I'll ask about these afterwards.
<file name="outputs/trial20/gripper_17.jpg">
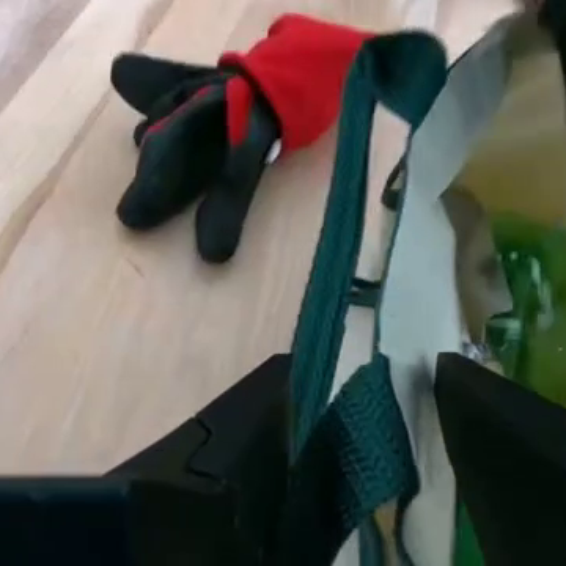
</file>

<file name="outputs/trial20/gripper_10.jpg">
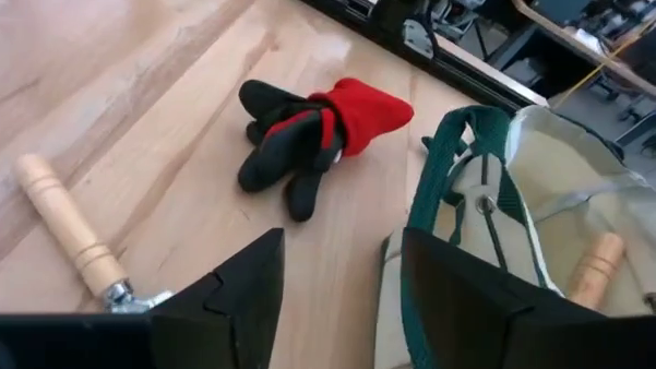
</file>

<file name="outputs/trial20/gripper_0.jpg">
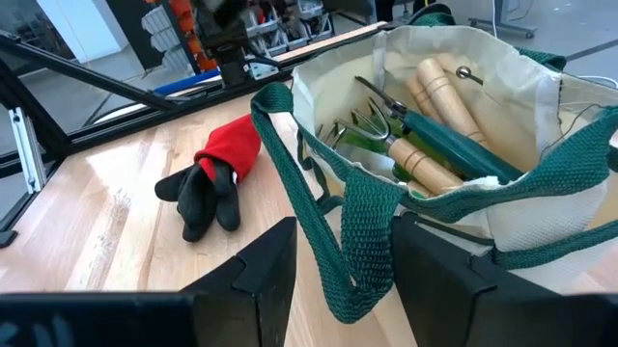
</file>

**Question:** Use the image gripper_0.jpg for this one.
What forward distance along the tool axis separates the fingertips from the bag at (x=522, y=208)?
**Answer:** 0.008 meters from the fingertips.

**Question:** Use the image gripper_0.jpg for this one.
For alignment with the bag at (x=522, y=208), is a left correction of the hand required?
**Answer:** No.

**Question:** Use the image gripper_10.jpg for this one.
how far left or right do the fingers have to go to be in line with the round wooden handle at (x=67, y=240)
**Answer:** Maybe 0.141 meters to the left.

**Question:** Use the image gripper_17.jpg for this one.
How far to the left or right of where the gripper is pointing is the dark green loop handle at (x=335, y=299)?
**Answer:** That's 0.006 meters to the left.

